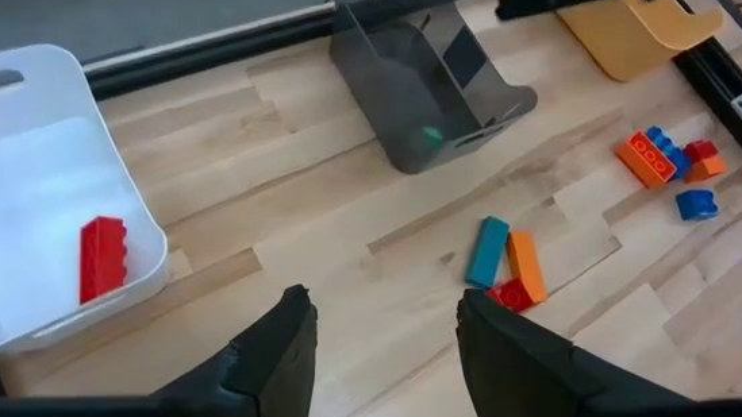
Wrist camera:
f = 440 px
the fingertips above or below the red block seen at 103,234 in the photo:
Below
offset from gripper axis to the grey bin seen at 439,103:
Right: 0.091 metres; up: 0.023 metres
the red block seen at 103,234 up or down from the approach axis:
Down
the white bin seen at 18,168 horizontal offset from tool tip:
Left: 0.285 metres
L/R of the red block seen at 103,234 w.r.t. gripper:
Left
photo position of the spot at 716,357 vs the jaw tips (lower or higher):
Lower
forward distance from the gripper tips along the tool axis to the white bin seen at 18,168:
0.258 metres
